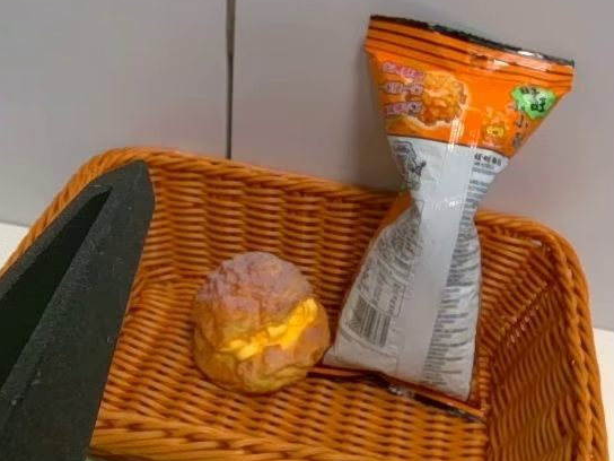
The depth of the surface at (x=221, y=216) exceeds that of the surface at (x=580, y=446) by 143 millimeters.
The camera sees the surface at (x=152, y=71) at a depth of 425 millimeters.
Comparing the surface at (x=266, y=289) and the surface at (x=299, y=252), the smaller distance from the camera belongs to the surface at (x=266, y=289).
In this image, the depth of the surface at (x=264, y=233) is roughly 460 millimeters.
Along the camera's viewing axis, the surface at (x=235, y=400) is 416 millimeters out.
